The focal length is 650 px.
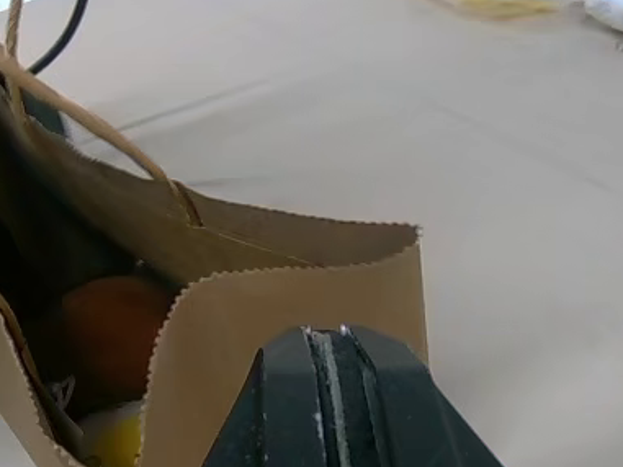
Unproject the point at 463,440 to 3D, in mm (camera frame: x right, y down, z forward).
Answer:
(16, 22, 68)

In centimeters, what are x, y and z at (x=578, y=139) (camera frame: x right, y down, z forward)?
(16.3, -5.7, 41.5)

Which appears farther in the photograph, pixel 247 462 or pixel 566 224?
pixel 566 224

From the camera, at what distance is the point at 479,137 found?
0.425 m

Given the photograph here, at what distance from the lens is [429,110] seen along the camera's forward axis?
17.80 inches

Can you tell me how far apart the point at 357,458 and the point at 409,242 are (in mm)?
96

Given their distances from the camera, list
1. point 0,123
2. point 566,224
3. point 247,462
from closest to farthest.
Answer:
point 247,462 < point 0,123 < point 566,224

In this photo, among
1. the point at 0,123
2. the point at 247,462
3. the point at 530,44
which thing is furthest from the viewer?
the point at 530,44

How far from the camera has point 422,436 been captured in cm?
6.7

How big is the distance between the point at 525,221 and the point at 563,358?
9.6 centimetres

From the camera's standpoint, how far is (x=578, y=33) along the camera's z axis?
52.3 centimetres

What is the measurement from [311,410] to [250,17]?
553 millimetres

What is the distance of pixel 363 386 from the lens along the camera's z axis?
7.3 centimetres

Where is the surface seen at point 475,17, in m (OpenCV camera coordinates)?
(0.133, -0.177, 0.555)

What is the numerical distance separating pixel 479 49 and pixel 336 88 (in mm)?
120

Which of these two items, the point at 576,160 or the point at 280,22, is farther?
the point at 280,22

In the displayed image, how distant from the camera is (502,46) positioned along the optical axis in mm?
514

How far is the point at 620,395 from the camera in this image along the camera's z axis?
10.67 inches

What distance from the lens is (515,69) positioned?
1.598ft

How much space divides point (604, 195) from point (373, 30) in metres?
0.252

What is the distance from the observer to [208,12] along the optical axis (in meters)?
0.593

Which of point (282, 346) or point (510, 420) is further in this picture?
point (510, 420)

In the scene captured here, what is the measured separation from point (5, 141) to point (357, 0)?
41.3 cm
